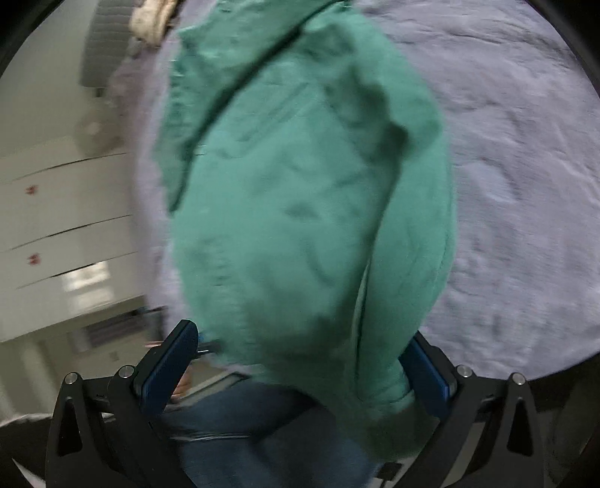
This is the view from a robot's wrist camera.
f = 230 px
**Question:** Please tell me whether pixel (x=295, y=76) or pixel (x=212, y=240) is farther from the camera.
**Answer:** pixel (x=212, y=240)

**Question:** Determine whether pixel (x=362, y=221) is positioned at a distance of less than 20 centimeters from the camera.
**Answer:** yep

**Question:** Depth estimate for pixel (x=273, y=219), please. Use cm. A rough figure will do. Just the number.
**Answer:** 19

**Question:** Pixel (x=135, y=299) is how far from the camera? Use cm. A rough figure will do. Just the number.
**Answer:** 177

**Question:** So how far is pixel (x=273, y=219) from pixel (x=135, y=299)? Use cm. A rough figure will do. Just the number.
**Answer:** 222

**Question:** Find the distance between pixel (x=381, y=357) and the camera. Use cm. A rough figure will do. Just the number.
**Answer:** 10

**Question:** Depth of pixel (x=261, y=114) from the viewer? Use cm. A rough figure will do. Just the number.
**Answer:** 20

